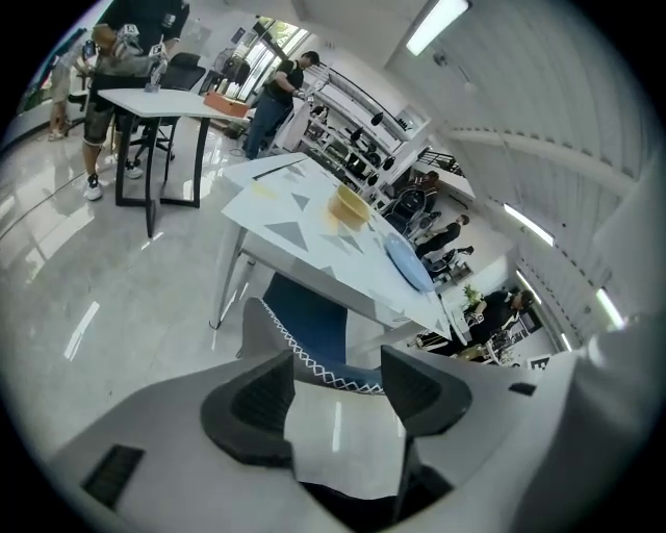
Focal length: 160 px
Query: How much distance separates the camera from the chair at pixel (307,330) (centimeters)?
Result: 55.2
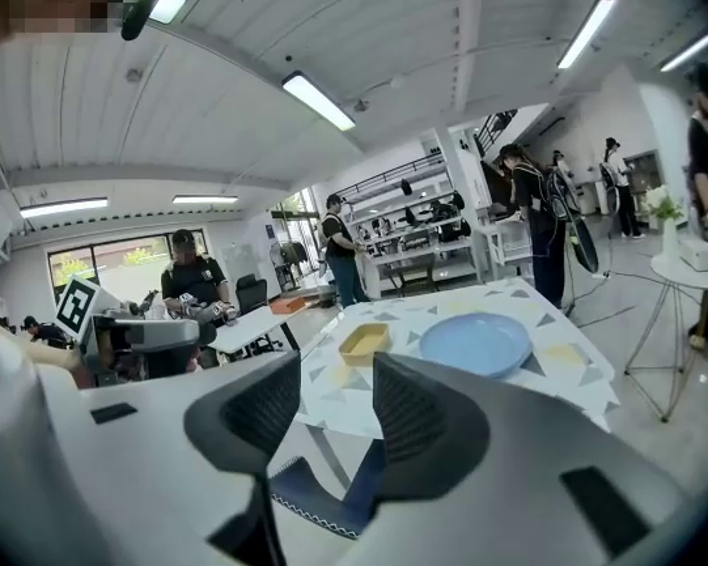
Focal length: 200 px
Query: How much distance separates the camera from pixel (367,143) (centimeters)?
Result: 318.2
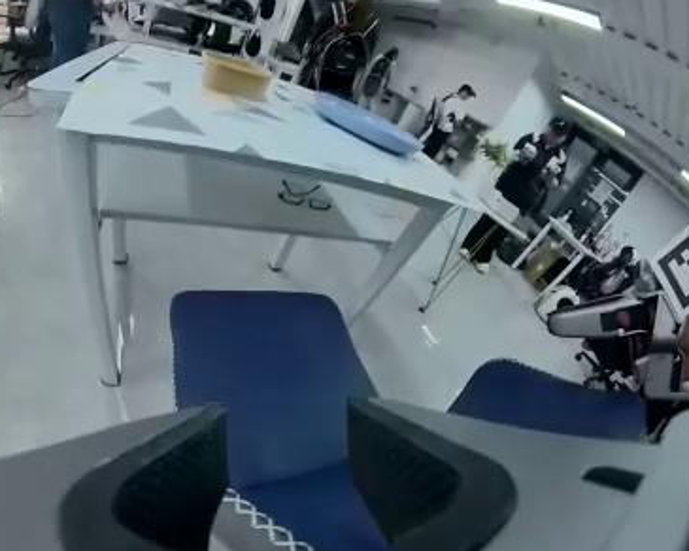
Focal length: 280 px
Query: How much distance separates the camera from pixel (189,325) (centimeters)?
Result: 45.5
